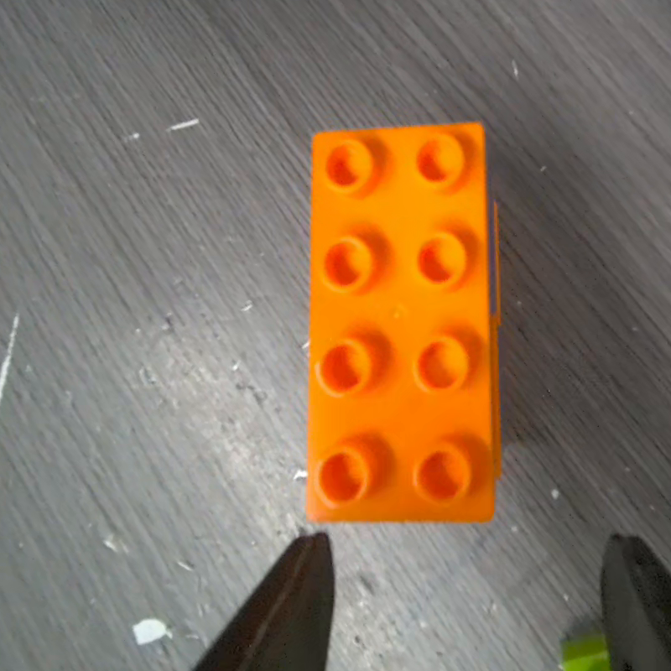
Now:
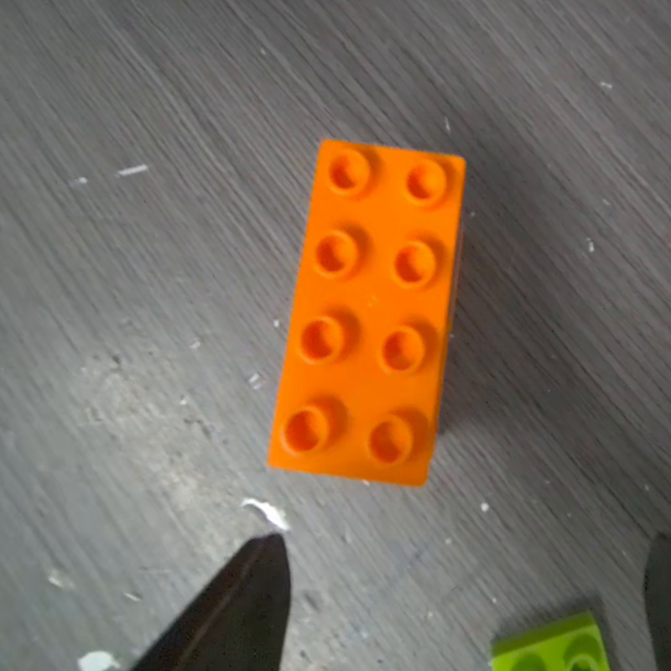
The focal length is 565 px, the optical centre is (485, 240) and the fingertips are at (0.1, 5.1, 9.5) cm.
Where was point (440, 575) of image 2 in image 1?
[506, 566]
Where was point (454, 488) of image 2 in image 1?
[520, 471]
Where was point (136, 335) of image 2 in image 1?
[188, 295]
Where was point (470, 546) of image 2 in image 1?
[538, 535]
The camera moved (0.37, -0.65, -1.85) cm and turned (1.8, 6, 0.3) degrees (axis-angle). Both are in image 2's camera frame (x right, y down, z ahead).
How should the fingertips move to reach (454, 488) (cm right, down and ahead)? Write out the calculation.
In image 1: (520, 471)
Lens distortion: small
Corrected for the turn = (520, 471) rotated by (-1.8, -6, -0.3) degrees = (462, 492)
Disparity in x = 462 - 454 = 8 px, too small to triangulate
Estimated depth ≈ 16.8 cm
Right of the camera ≈ -0.9 cm
Down from the camera ≈ 6.9 cm
From the fingertips = (right, down, depth) - fingertips = (-0.9, 6.9, 16.8) - (0.1, 5.1, 9.5) = (-1.0, 1.8, 7.3) cm
Is that point where the fingertips would close? no
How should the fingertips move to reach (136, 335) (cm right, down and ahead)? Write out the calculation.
In image 1: (188, 295)
Lens distortion: small
Corrected for the turn = (188, 295) rotated by (-1.8, -6, -0.3) degrees = (107, 319)
Disparity in x = 107 - 136 = -29 px
Pixels from centre = 107 - 485 = -378 px
Depth = (focal length · move right - pixels from centre · move ahead) / disparity = (565 · 0.37 - (-378) · (-1.85)) / (-29) = (209.05 - 699.3) / (-29) = -490.25 / (-29) = 16.9 cm
Right of the camera ≈ -10.4 cm
Down from the camera ≈ 2.6 cm
From the fingertips = (right, down, depth) - fingertips = (-10.4, 2.6, 16.9) - (0.1, 5.1, 9.5) = (-10.5, -2.5, 7.4) cm
Is that point where the fingertips would close? no
